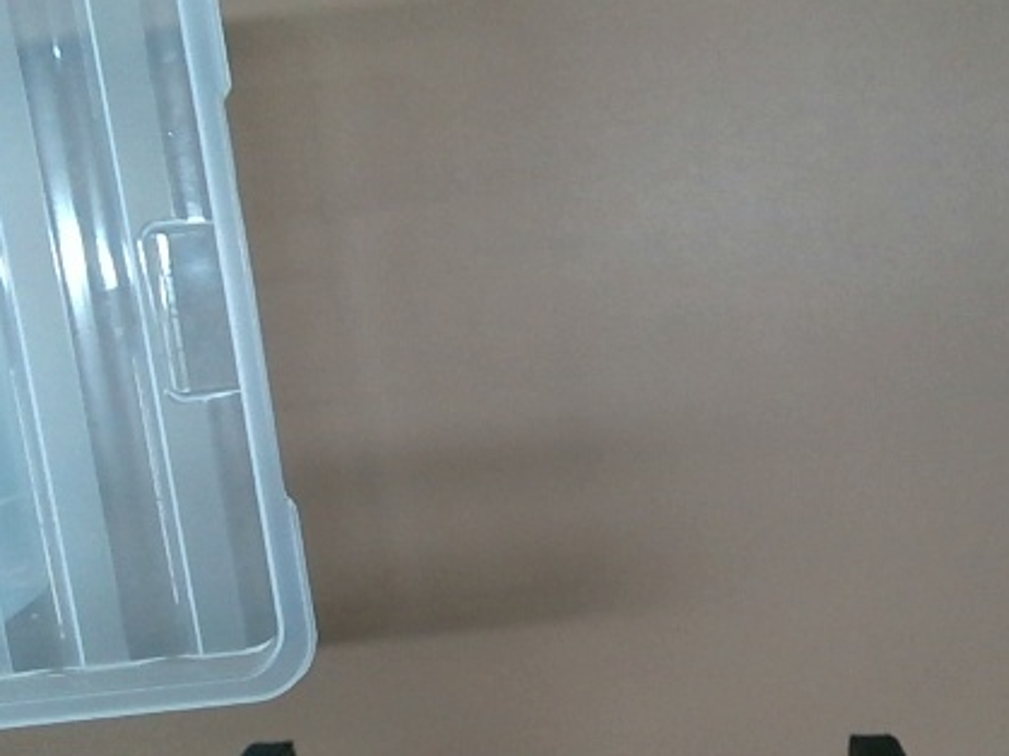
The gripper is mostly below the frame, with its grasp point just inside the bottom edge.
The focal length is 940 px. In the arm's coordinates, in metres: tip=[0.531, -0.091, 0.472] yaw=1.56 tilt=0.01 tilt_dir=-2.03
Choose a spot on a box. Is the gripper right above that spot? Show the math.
Box: at (83, 550)
Spot straight below the gripper: (623, 427)
Offset right in the image ≈ -0.286 m
Offset up in the image ≈ -0.045 m
Image right, in the arm's axes = (cos(yaw), sin(yaw)) = (cos(1.56), sin(1.56)) = (0.011, 1.000)
Image up, in the arm's axes = (-sin(yaw), cos(yaw)) = (-1.000, 0.011)
Move = offset right * image right + offset up * image up = -0.286 * (0.011, 1.000) + (-0.045) * (-1.000, 0.011) = (0.042, -0.286) m
New position = tip + move = (0.531, -0.091) + (0.042, -0.286) = (0.573, -0.377) m
Length of the move = sqrt(0.042^2 + (-0.286)^2) = 0.289 m
Lined up (within 0.02 m)? 0.289 >= 0.02, so no
